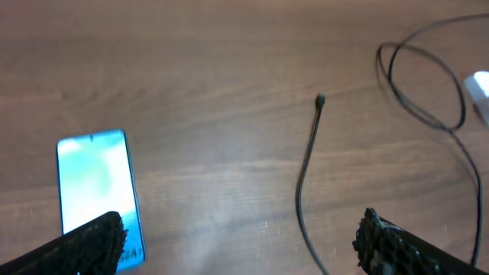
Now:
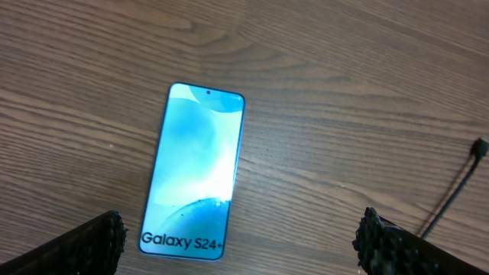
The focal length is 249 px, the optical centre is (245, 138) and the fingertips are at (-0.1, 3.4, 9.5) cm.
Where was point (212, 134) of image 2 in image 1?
[104, 167]
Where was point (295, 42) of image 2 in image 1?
[154, 78]
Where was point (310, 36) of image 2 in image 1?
[165, 70]
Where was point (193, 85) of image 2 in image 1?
[77, 136]
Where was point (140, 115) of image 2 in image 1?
[36, 177]
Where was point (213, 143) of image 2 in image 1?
[107, 175]
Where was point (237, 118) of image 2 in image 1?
[122, 147]
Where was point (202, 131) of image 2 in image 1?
[95, 168]
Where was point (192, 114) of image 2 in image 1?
[82, 159]
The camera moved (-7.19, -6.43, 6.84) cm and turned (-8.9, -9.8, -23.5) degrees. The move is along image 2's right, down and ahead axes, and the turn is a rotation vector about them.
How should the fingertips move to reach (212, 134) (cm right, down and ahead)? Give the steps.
Same point in image 1: (104, 167)
Lens distortion: small
With the camera's turn undone = (104, 167) rotated by (8.9, 9.8, 23.5) degrees = (161, 82)
Parallax in y = 82 - 134 = -52 px
Pixels from centre = 82 - 138 = -56 px
Depth = (focal length × move down - pixels from centre × move ahead) / parallax = (249 × (-6.43) - (-56) × 6.84) / (-52) = (-1601.07 - (-383.04)) / (-52) = -1218.03 / (-52) = 23.4 cm
Right of the camera = (x - centre x) × depth / focal length = (212 - 245) × 23.4 / 249 = -3.1 cm
Down from the camera = (y - centre y) × depth / focal length = (134 - 138) × 23.4 / 249 = -0.4 cm
Offset = (right, down, depth) - fingertips = (-3.1, -0.4, 23.4) - (-0.1, 3.4, 9.5) = (-3.0, -3.8, 13.9) cm
Between the fingers? no
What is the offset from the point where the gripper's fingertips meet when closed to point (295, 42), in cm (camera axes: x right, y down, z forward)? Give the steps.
Same point in image 1: (154, 78)
Lens distortion: small
With the camera's turn undone = (154, 78) rotated by (8.9, 9.8, 23.5) degrees = (234, 15)
Parallax in x = 234 - 295 = -61 px
Pixels from centre = 234 - 245 = -11 px
Depth = (focal length × move right - pixels from centre × move ahead) / parallax = (249 × (-7.19) - (-11) × 6.84) / (-61) = (-1790.31 - (-75.24)) / (-61) = -1715.07 / (-61) = 28.1 cm
Right of the camera = (x - centre x) × depth / focal length = (295 - 245) × 28.1 / 249 = 5.6 cm
Down from the camera = (y - centre y) × depth / focal length = (42 - 138) × 28.1 / 249 = -10.8 cm
Offset = (right, down, depth) - fingertips = (5.6, -10.8, 28.1) - (-0.1, 3.4, 9.5) = (5.7, -14.2, 18.6) cm
Between the fingers? no
